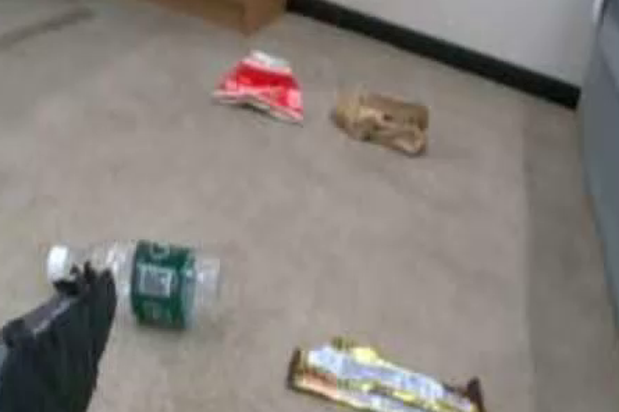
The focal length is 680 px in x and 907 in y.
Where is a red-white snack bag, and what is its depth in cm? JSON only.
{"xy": [260, 86], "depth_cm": 127.0}
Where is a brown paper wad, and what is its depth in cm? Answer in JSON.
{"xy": [381, 120], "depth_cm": 126.0}
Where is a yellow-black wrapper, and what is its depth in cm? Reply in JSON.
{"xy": [388, 390], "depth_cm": 71.5}
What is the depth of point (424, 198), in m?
1.130
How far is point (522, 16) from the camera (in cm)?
177.6
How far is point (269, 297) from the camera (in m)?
0.801
